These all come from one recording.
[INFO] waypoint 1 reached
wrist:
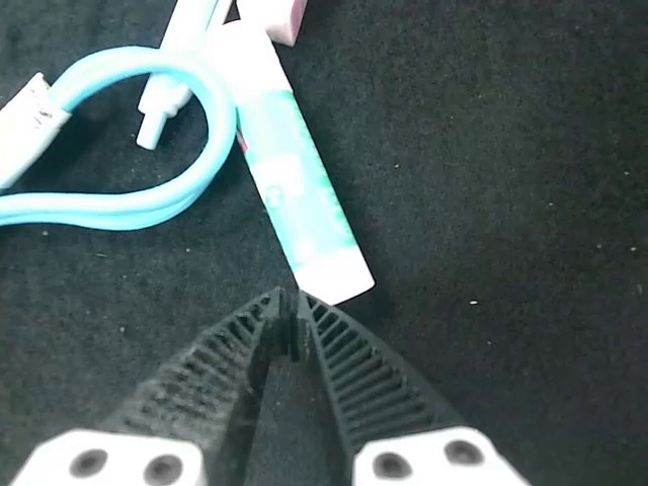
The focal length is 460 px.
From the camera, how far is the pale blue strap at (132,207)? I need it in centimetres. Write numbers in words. fourteen centimetres
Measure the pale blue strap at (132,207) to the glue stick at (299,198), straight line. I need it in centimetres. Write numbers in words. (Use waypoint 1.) five centimetres
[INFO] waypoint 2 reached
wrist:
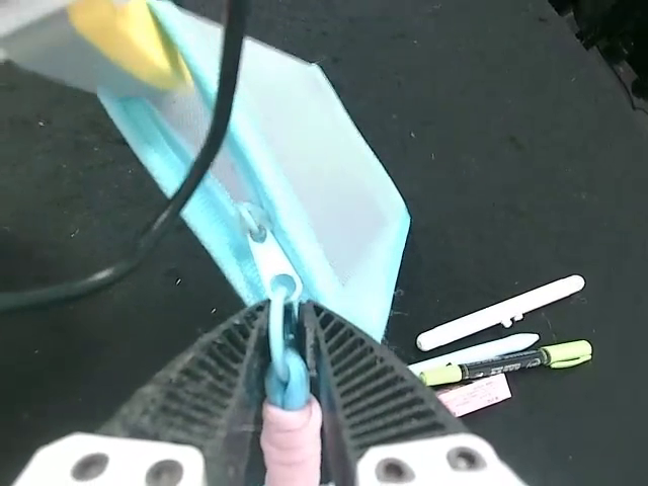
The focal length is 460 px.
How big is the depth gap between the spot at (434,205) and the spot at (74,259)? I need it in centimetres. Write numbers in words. seven centimetres
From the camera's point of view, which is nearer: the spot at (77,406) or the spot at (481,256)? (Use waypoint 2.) the spot at (77,406)
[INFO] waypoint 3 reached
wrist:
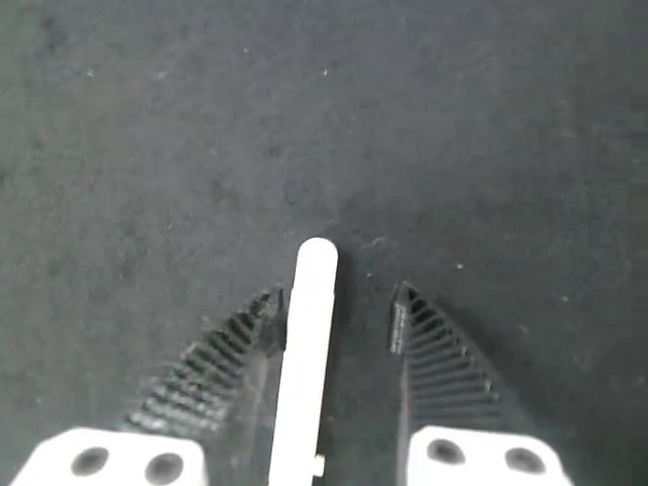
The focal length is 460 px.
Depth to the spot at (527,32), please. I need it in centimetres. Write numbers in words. thirteen centimetres
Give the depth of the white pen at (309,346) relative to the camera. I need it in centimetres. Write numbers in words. fourteen centimetres
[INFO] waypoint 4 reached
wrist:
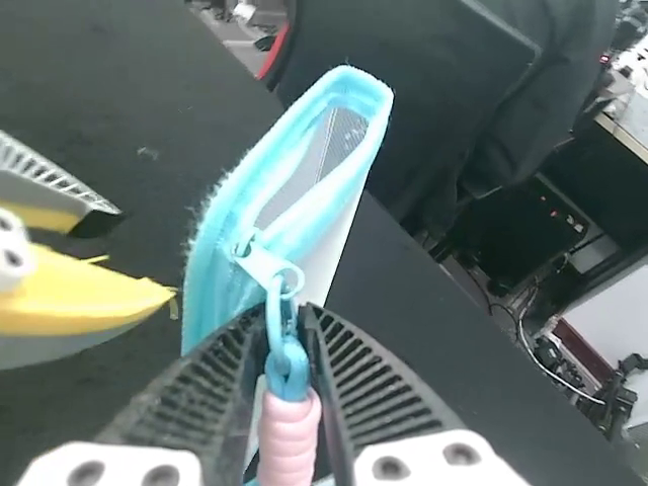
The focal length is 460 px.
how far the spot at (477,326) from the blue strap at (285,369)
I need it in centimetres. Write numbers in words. thirty-three centimetres
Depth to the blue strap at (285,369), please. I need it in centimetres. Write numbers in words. twelve centimetres
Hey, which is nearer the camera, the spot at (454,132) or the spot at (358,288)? the spot at (358,288)
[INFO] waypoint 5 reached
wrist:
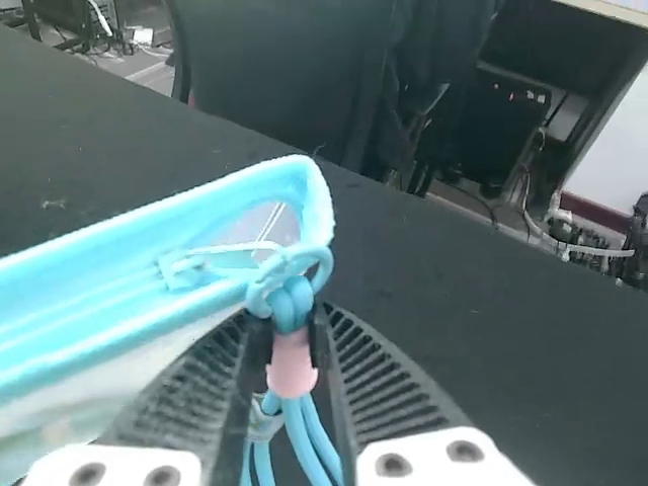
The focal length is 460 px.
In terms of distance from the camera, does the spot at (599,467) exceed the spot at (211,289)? yes
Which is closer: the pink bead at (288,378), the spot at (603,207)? the pink bead at (288,378)
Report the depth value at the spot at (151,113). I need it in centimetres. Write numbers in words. forty-six centimetres
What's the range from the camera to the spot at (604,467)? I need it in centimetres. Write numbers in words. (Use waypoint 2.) thirty-one centimetres
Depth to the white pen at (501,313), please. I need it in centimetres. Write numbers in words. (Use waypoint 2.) thirty-one centimetres
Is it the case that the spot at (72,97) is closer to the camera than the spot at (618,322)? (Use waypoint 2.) yes
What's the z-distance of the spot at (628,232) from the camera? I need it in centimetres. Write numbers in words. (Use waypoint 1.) fifteen centimetres
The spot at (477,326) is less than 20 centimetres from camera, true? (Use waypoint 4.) no
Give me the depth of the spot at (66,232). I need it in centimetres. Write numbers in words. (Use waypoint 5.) thirty-four centimetres
